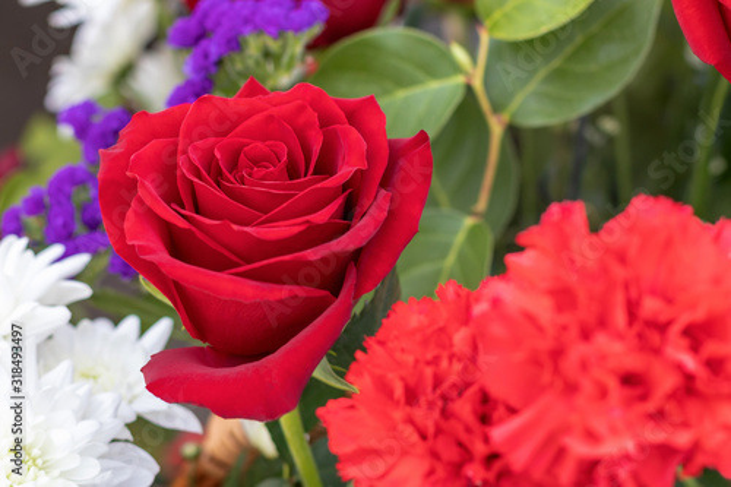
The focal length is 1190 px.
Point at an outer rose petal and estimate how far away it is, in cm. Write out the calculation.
Pixel: (250, 372)
Endpoints: (158, 397), (347, 321)
Span in pixels = sqrt((347 - 158)^2 + (397 - 321)^2) = 204 px
Real span: about 3.7 cm
Distance from the camera = focal length * real span / span in pixels = 1190 * 3.7 / 204 = 21.6 cm
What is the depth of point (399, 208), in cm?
22.5
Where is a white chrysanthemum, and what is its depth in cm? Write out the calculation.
Pixel: (117, 366)
Endpoints: (60, 328), (201, 426)
Span in pixels = sqrt((201 - 60)^2 + (426 - 328)^2) = 172 px
Real span: about 4.0 cm
Distance from the camera = focal length * real span / span in pixels = 1190 * 4.0 / 172 = 27.7 cm
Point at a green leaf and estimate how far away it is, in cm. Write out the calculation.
Pixel: (396, 78)
Endpoints: (325, 56), (461, 97)
Span in pixels = sqrt((461 - 325)^2 + (97 - 56)^2) = 142 px
Real span: about 3.9 cm
Distance from the camera = focal length * real span / span in pixels = 1190 * 3.9 / 142 = 32.7 cm
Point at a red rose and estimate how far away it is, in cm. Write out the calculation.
Pixel: (260, 233)
Endpoints: (173, 399), (331, 98)
Span in pixels = sqrt((331 - 173)^2 + (399 - 98)^2) = 340 px
Real span: about 6.5 cm
Distance from the camera = focal length * real span / span in pixels = 1190 * 6.5 / 340 = 22.8 cm
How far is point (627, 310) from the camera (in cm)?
18.2
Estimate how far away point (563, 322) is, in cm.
17.8
